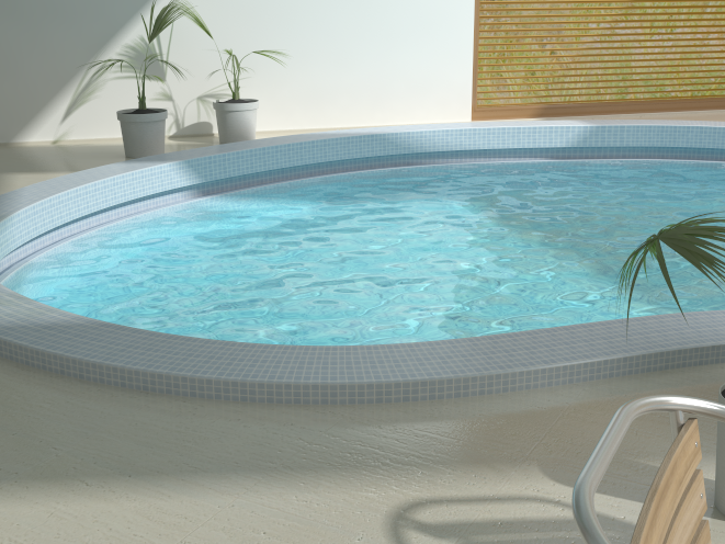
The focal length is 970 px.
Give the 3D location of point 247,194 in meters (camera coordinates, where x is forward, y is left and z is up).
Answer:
(7.80, 0.93, 0.62)

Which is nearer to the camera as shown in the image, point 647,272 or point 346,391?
point 346,391

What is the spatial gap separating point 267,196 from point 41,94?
247 centimetres

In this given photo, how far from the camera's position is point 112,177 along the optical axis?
677 cm

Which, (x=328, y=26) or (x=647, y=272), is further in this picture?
(x=328, y=26)

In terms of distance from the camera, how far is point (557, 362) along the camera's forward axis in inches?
135

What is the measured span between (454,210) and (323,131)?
2551 mm

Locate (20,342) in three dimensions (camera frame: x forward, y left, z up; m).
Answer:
(3.63, 1.28, -0.27)

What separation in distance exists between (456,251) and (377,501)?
3.57 metres

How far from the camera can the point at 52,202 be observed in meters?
6.15

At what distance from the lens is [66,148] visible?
27.7 feet

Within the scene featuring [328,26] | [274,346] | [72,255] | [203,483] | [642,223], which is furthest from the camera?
[328,26]

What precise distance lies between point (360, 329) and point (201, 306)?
91cm

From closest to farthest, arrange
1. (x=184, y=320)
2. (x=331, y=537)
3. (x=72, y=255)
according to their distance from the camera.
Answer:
1. (x=331, y=537)
2. (x=184, y=320)
3. (x=72, y=255)

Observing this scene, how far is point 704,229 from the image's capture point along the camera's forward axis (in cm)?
248

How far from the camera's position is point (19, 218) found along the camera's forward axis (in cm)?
575

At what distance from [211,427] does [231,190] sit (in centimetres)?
502

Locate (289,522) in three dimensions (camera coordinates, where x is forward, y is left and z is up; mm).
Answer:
(2567, 194, -661)

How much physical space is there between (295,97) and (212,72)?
3.29 feet

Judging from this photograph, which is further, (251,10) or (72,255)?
(251,10)

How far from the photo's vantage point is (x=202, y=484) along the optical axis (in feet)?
9.06

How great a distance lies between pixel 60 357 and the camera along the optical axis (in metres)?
3.51

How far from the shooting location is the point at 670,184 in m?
8.11
